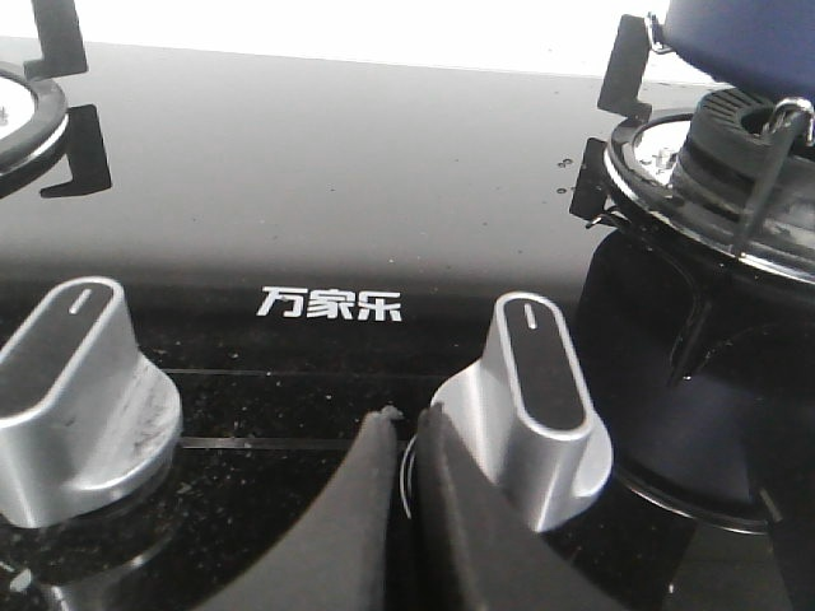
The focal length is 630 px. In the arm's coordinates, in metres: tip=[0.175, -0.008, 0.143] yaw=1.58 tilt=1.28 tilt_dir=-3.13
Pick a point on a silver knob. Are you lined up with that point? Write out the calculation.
Silver knob: at (535, 407)
Going straight down, the gripper lands at: (400, 561)
Gap right in the picture ~ 0.025 m
Gap up in the picture ~ 0.009 m
Picture right, in the arm's axes = (cos(yaw), sin(yaw)) = (cos(1.58), sin(1.58)) = (-0.009, 1.000)
Picture up, in the arm's axes = (-sin(yaw), cos(yaw)) = (-1.000, -0.009)
Move = gap right * picture right + gap up * picture up = 0.025 * (-0.009, 1.000) + 0.009 * (-1.000, -0.009) = (-0.009, 0.025) m
New position = tip + move = (0.175, -0.008) + (-0.009, 0.025) = (0.166, 0.017) m
Length of the move = sqrt((-0.009)**2 + 0.025**2) = 0.027 m
Lined up (within 0.02 m)? 0.027 >= 0.02, so no
